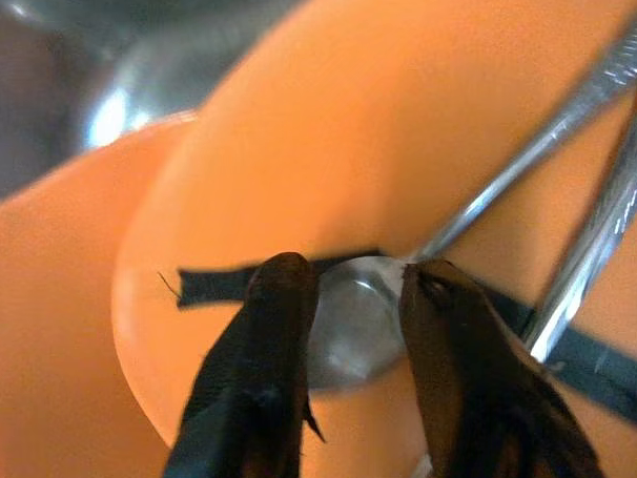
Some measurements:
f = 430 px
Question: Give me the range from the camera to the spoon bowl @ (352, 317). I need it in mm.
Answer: 119 mm.

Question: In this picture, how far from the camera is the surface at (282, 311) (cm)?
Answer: The depth is 7.2 cm.

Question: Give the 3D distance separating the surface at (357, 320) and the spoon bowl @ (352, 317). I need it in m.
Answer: roughly 0.002 m

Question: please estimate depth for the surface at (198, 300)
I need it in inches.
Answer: Estimated at 7.0 in.

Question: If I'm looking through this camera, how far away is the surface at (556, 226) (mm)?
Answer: Roughly 97 mm from the viewpoint.

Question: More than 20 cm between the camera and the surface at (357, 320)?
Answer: no

